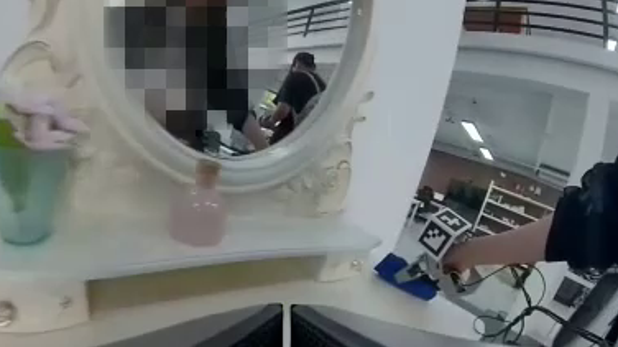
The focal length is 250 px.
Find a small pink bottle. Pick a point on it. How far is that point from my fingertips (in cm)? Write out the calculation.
Where the fingertips would meet: at (314, 297), depth ≈ 11.0 cm
Small pink bottle: at (201, 209), depth ≈ 30.2 cm
Ahead = object depth - fingertip depth = 30.2 - 11.0 = 19.2 cm
Right of the fingertips ≈ -12.9 cm
Down from the fingertips ≈ -2.0 cm
Distance = sqrt(ahead^2 + right^2 + down^2) = sqrt(19.2^2 + (-12.9)^2 + (-2.0)^2) = 23.2 cm
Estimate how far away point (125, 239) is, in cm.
25.5
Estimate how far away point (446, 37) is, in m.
0.760
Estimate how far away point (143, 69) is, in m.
0.279
